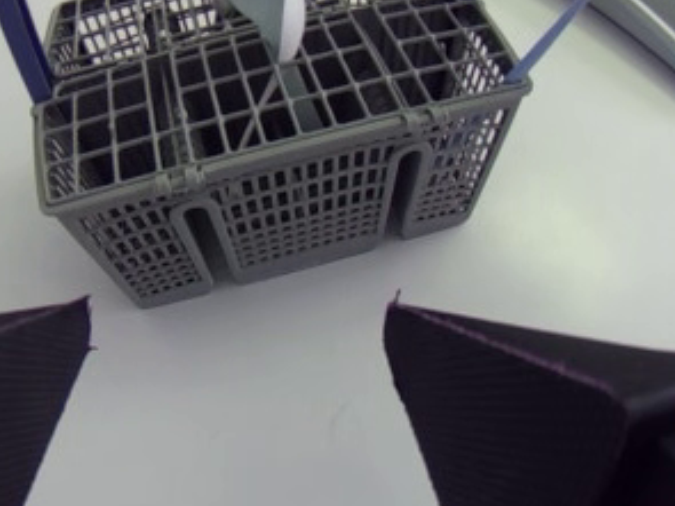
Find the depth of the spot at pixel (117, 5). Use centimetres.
It's 23.8cm away.
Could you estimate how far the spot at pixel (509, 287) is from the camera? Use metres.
Estimated at 0.300m.
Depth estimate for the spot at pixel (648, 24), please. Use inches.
Somewhere near 14.4in.
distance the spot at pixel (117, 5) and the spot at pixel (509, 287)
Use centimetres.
~27.5cm
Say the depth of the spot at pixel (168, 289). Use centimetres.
I'd estimate 27.6cm.
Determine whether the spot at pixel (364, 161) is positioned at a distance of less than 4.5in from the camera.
no
